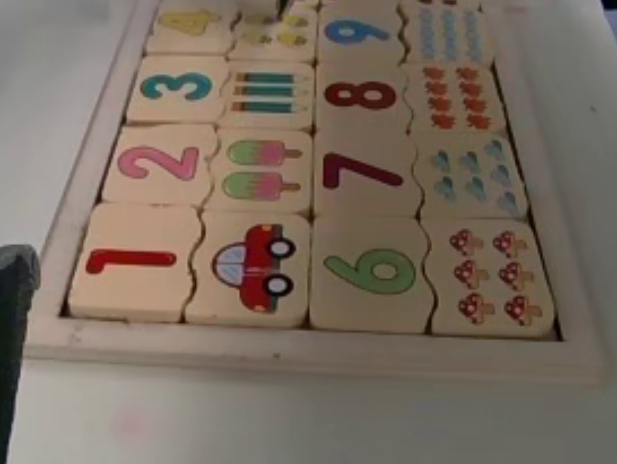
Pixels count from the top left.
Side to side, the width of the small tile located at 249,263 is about 3 cm.
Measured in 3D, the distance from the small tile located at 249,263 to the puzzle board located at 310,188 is 3 cm.
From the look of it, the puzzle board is 24 cm from the camera.
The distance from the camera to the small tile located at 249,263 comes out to 22 cm.
